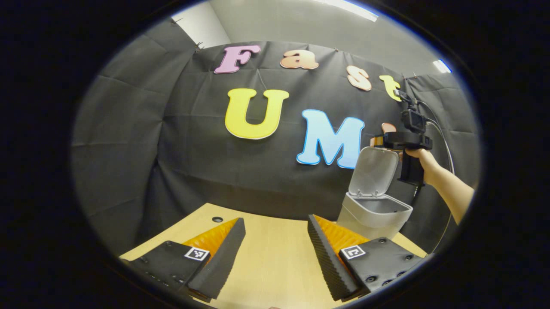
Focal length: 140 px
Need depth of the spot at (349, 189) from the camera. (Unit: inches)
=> 18.2
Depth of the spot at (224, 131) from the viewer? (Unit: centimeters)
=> 73.0
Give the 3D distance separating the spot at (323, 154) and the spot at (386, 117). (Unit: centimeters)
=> 61.7
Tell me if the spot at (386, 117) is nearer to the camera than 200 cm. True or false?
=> true
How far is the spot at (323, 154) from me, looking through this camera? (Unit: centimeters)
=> 71.0
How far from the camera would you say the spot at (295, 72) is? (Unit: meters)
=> 0.703
